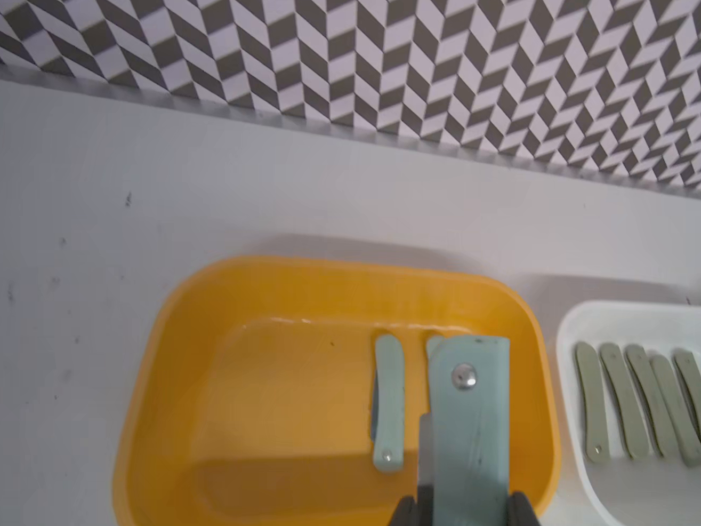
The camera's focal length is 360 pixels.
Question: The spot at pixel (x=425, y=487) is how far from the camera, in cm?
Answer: 7.8 cm.

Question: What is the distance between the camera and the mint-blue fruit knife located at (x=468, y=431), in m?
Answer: 0.076 m.

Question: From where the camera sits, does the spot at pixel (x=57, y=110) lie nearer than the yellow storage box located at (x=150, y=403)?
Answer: Nope.

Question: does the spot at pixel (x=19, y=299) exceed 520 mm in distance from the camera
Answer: Nope.

